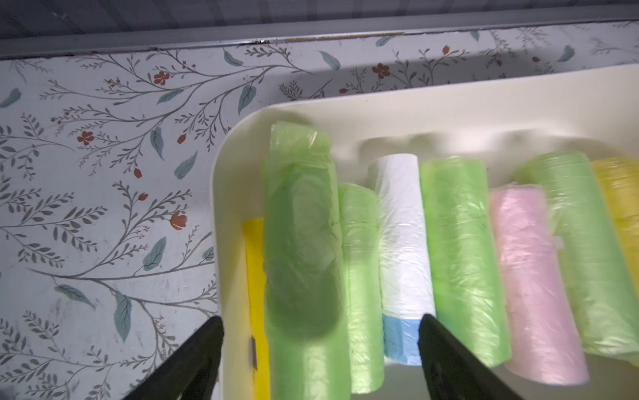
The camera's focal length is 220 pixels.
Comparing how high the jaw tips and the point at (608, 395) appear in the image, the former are higher.
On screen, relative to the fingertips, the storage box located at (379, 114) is higher.
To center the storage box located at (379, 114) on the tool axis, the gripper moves 0.048 m to the right and 0.065 m up.
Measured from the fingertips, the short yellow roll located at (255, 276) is 0.088 m away.
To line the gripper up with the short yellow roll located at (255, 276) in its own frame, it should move 0.048 m to the left and 0.037 m down.
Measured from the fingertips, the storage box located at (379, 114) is 0.147 m away.
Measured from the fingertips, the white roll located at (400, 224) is 0.101 m away.
